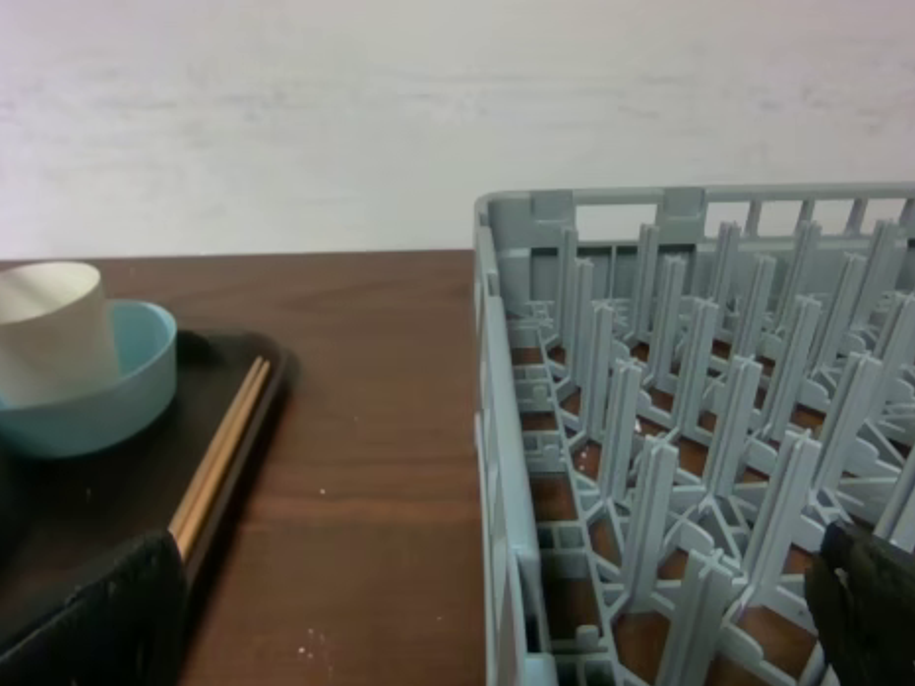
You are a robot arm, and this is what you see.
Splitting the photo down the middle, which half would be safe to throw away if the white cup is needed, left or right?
right

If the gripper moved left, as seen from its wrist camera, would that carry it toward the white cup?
yes

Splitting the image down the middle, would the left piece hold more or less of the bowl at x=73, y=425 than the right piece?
more

